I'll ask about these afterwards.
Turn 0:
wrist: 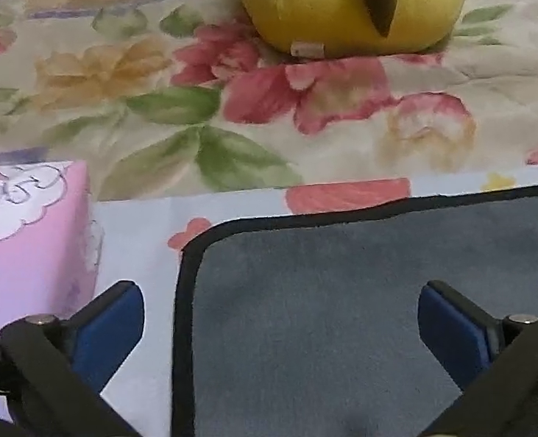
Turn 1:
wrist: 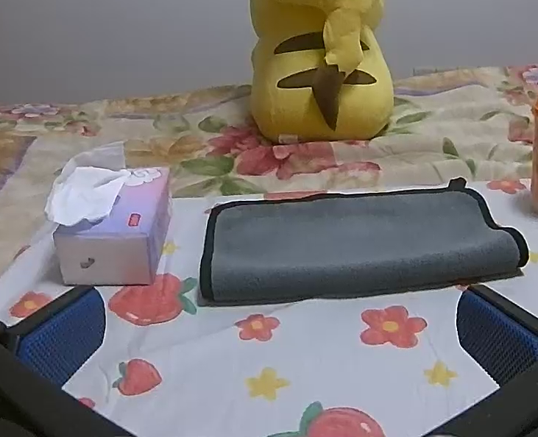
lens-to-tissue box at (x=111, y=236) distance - 47.3 centimeters
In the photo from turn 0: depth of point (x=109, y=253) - 29.7 centimeters
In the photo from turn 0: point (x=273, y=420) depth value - 20.0 centimeters
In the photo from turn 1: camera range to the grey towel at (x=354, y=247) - 51.7 centimeters
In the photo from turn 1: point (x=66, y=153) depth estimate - 85.4 centimeters
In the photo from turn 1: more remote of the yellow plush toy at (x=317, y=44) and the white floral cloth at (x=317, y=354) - the yellow plush toy
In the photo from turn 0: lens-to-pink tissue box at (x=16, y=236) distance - 22.0 centimeters
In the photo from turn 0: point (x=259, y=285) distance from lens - 26.2 centimeters
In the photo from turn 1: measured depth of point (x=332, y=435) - 33.1 centimeters
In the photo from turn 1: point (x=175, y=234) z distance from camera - 58.0 centimeters
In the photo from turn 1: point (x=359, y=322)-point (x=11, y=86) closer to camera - point (x=359, y=322)
